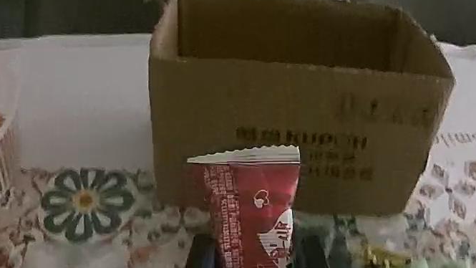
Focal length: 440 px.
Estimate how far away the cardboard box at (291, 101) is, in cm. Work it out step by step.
Physical span ~ 22.7 cm
Edges: (150, 94), (444, 110)
Span in the image = sqrt((444 - 150)**2 + (110 - 94)**2) = 294 px
Distance = focal length * physical span / span in the image = 440 * 22.7 / 294 = 34.0 cm
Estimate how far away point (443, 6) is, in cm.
74.8
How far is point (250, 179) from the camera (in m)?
0.123
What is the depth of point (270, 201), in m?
0.120
